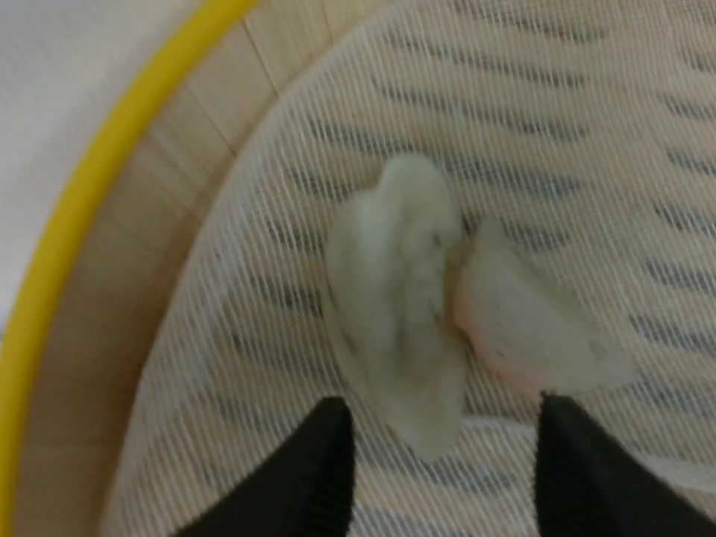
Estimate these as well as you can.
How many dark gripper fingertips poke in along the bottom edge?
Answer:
Two
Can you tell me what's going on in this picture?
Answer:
Two dark gripper fingers reach toward two pale, dumpling-like pieces resting on a cream cloth with dark dashes, inside a round container with a yellow rim.
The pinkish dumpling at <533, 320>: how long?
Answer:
Around 0.038 m long.
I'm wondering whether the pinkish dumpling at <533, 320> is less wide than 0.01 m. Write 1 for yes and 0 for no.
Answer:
0
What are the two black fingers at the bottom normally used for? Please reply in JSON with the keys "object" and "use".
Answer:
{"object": "gripper fingers", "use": "grasping and picking up things"}
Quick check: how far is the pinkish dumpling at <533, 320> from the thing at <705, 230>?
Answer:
Around 0.047 m, point to point.
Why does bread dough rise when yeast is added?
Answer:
Yeast ferments sugars and gives off carbon dioxide gas, which gets trapped as bubbles in the dough.
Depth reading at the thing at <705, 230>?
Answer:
That's 0.155 m.
